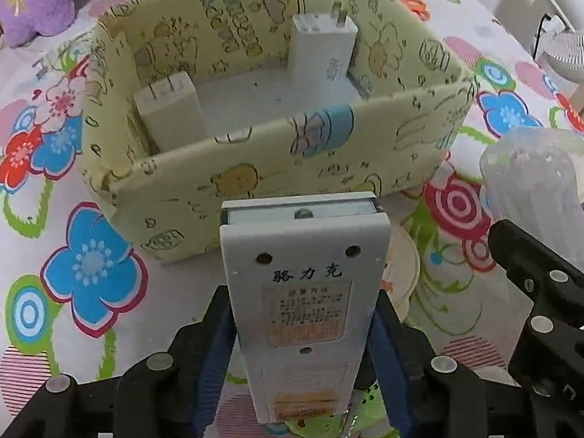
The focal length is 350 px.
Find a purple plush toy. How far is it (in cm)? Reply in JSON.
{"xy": [31, 4], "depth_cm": 28.4}
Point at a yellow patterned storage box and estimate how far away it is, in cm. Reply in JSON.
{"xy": [384, 144], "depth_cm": 16.7}
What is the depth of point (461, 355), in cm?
18.8
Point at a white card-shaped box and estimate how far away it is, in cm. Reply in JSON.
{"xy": [305, 263], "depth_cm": 8.9}
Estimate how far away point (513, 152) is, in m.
0.14
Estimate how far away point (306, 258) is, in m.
0.09
